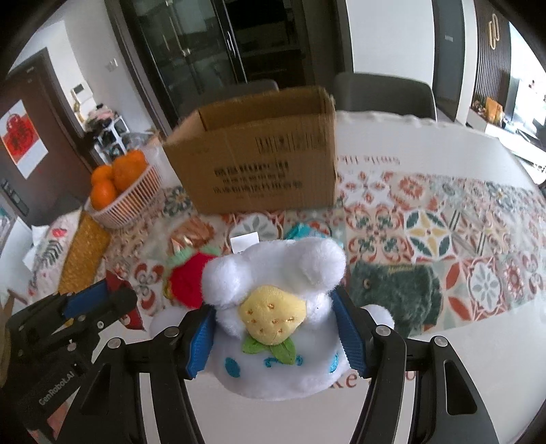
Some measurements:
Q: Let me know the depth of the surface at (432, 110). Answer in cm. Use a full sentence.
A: The distance from the camera to the surface at (432, 110) is 46.7 cm.
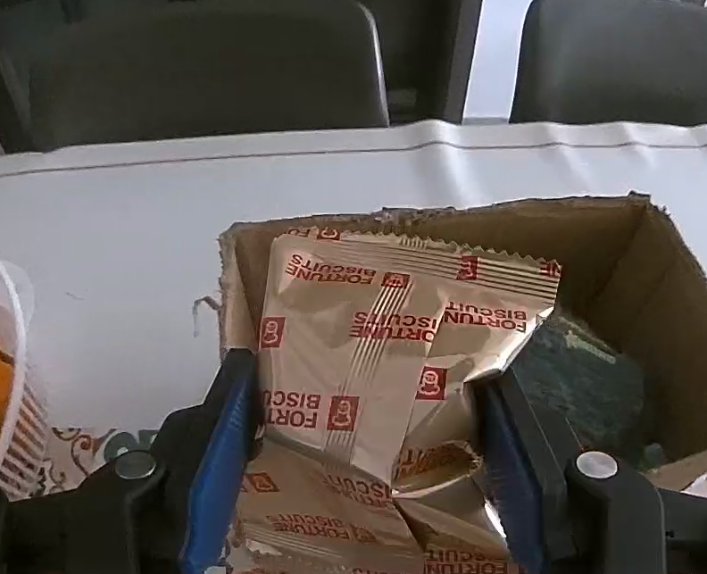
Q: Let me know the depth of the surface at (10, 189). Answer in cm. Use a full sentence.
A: The distance from the camera to the surface at (10, 189) is 47.3 cm.
